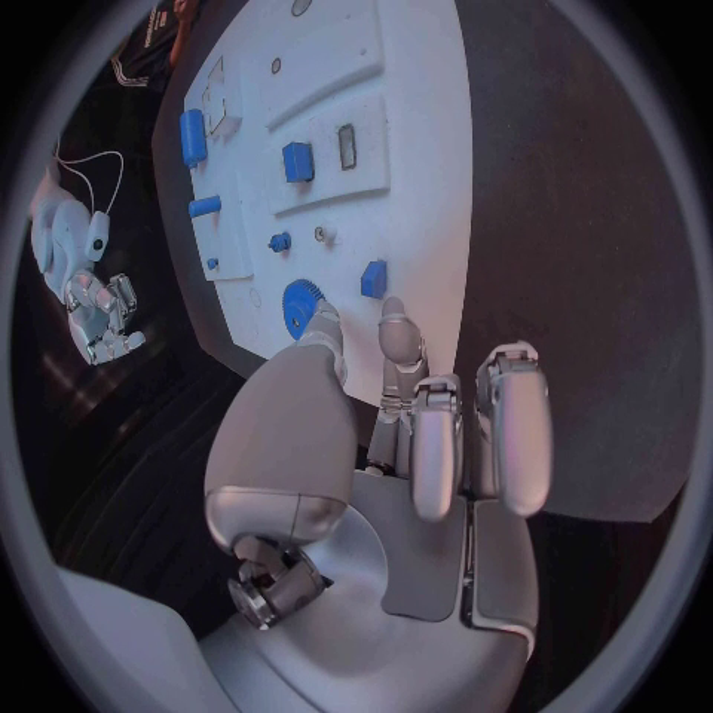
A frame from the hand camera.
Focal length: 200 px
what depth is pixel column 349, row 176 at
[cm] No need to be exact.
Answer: The camera is 12 centimeters from pixel column 349, row 176.
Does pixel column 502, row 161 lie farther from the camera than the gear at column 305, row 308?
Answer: No
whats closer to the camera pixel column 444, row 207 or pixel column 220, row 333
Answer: Going with pixel column 444, row 207.
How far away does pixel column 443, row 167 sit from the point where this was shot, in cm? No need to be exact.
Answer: It's about 10 centimeters away.
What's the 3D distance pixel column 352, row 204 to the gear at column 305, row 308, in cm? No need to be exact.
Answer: roughly 9 centimeters
